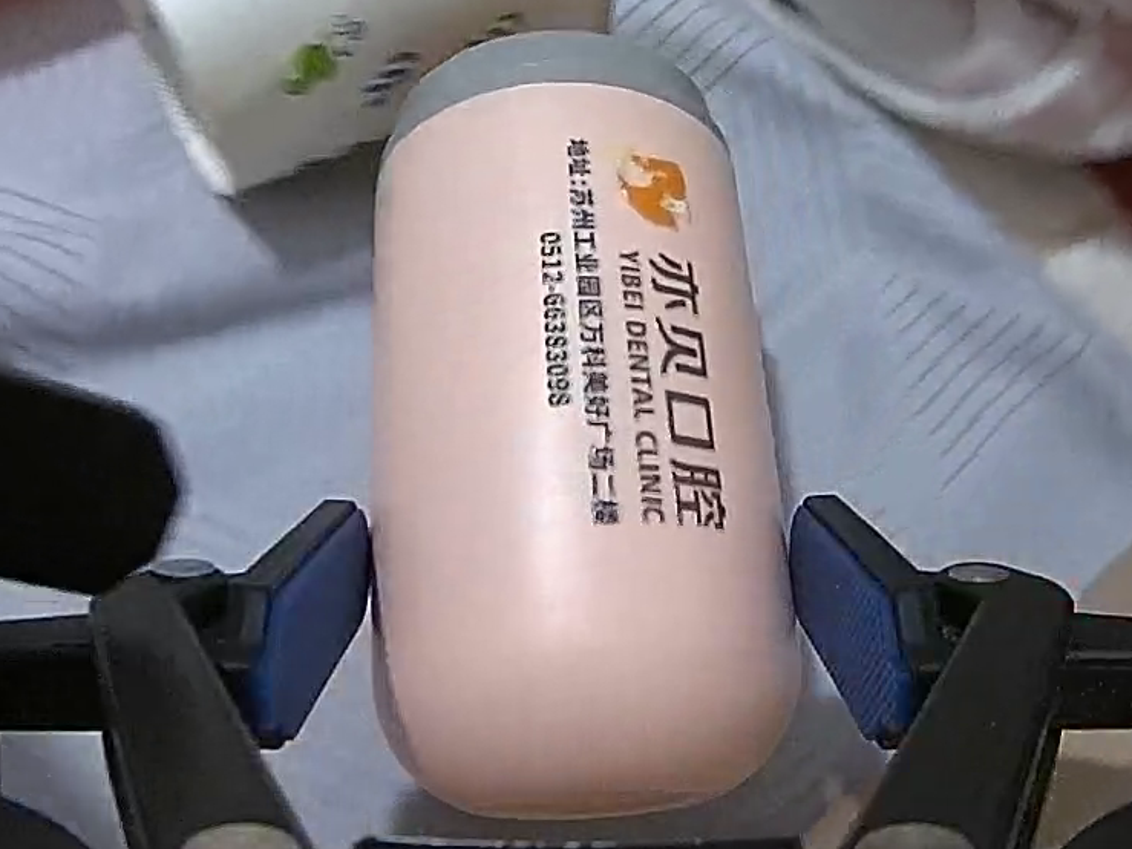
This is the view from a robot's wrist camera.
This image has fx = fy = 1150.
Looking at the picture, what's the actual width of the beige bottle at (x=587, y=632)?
My estimate is 4.8 cm.
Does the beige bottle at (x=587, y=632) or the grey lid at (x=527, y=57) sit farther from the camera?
The grey lid, it's more distant.
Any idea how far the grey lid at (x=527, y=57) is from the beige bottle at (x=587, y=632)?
Approximately 7.9 cm.
